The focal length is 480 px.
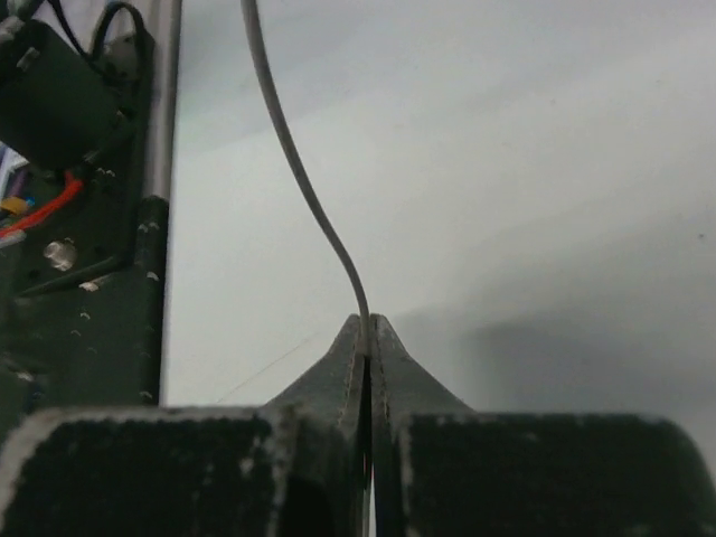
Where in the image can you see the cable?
(300,168)

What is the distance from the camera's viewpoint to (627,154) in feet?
0.630

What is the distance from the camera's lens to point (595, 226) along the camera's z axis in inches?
7.18

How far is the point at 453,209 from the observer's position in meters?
0.206

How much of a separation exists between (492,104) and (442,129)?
0.086 ft

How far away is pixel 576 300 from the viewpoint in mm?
172

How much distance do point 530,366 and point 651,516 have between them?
0.472ft

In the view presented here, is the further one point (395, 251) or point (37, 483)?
point (395, 251)

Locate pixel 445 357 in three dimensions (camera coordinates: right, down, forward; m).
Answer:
(0.033, 0.033, 0.177)

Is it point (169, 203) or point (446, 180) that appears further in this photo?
point (169, 203)

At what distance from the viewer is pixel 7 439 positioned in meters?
0.218

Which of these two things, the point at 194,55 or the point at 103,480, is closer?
the point at 103,480

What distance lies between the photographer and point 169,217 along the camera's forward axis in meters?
0.261

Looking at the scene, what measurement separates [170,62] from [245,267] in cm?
18.9

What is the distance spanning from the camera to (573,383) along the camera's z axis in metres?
0.159

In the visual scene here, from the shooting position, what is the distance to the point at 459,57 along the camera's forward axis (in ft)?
0.813

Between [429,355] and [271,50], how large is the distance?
224 millimetres

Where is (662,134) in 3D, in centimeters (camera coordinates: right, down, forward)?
(12.4, -5.4, 19.1)
